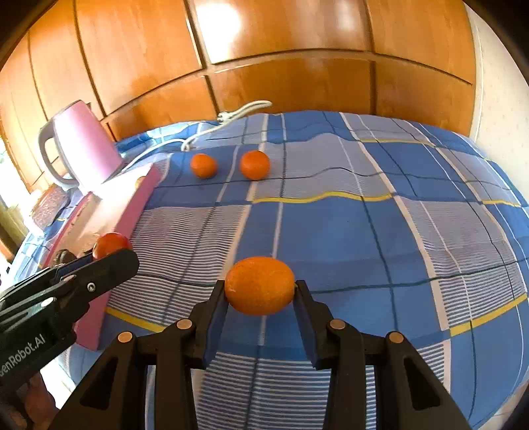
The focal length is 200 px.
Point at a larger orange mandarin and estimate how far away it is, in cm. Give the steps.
Position in the image: (260, 284)
Opposite edges: (224, 286), (294, 286)
Size in the image = 294 - 224 = 70 px
Real size ≈ 3.7 cm
Distance = focal length · real size / size in the image = 200 · 3.7 / 70 = 10.6 cm
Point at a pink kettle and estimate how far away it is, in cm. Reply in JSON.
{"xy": [92, 167], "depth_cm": 33.9}
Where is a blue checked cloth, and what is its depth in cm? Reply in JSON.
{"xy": [405, 230], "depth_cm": 15.7}
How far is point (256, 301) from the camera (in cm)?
9.9
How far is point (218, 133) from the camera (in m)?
0.40
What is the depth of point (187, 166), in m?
0.32
